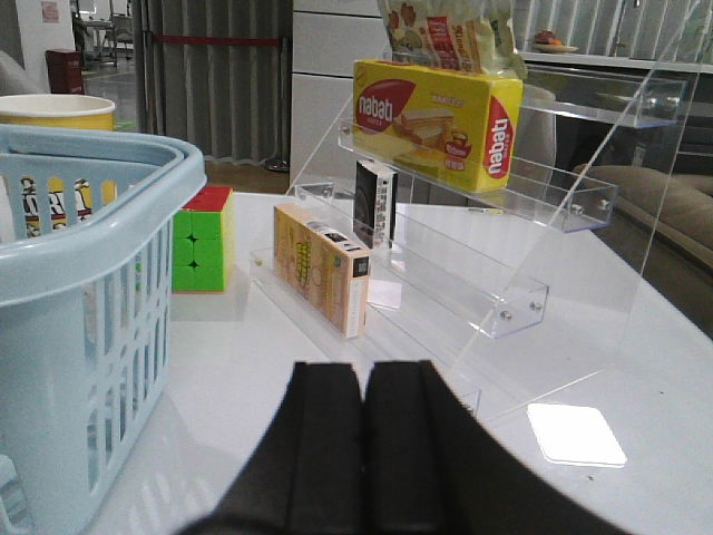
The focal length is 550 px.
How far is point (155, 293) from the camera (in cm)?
34.8
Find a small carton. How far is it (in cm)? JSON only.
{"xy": [323, 264], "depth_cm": 51.2}
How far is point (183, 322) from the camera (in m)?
0.521
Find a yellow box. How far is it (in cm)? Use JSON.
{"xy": [441, 123], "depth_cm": 47.7}
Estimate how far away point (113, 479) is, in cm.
32.6
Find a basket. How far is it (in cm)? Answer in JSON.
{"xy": [105, 270], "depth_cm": 22.4}
